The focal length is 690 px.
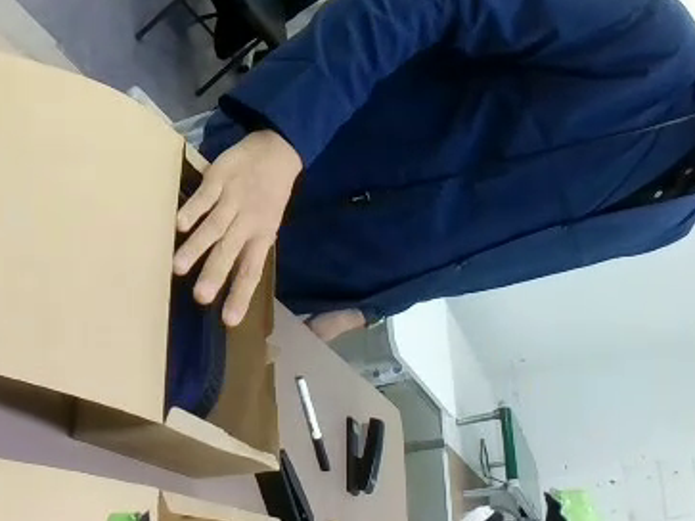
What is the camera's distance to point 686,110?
75.0 cm

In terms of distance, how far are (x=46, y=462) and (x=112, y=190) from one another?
7.78 inches

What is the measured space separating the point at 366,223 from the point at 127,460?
0.440 metres

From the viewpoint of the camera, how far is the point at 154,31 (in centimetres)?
233.0

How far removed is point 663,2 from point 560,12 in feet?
0.465

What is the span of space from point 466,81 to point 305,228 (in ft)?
0.898

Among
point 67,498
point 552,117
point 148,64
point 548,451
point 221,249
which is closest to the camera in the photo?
point 67,498

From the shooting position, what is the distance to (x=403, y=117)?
2.672 feet

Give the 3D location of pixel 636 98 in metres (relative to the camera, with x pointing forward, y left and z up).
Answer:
(0.733, -0.328, 0.190)

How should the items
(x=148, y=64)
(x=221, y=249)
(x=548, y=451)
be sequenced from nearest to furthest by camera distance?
1. (x=221, y=249)
2. (x=148, y=64)
3. (x=548, y=451)

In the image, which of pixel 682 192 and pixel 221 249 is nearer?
pixel 221 249

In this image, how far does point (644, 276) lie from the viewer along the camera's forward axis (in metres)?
3.583

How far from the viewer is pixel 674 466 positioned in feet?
11.300

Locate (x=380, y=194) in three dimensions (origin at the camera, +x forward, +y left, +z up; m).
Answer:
(0.841, -0.039, 0.081)

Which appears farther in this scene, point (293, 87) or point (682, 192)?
point (682, 192)

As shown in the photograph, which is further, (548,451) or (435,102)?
(548,451)

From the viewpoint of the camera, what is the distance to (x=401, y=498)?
1.205 m

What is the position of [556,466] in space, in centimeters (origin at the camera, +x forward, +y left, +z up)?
(374.3, -120.8, -116.6)

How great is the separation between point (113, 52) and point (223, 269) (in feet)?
5.877

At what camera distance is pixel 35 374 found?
1.225 ft

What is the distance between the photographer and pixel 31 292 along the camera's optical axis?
39.0 cm

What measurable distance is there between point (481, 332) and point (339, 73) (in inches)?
141.92

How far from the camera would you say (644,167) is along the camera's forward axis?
777 millimetres
